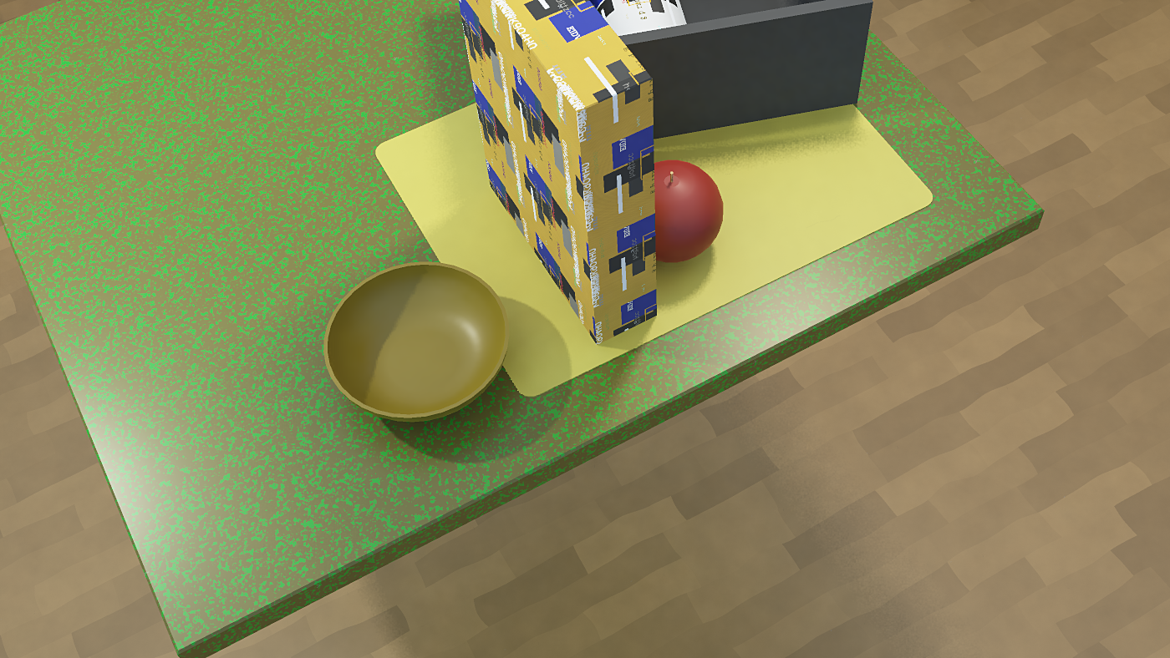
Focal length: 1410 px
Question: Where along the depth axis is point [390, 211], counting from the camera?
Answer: 1206 millimeters from the camera.

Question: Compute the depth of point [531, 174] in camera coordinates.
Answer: 1066 millimeters or so.

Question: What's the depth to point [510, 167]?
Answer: Roughly 1118 millimeters.

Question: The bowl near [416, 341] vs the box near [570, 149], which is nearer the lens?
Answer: Closer: the box

